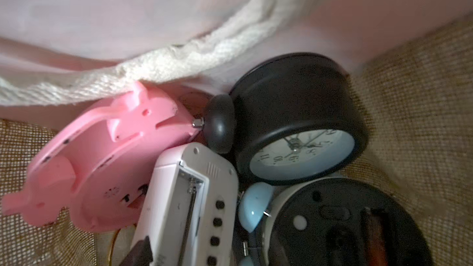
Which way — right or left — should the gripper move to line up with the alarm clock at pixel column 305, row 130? right
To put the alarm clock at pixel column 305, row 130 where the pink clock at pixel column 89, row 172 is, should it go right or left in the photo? left
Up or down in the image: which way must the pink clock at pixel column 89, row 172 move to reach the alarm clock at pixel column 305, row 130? up
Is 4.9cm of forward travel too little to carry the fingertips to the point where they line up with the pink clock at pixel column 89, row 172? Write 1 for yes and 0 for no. 0
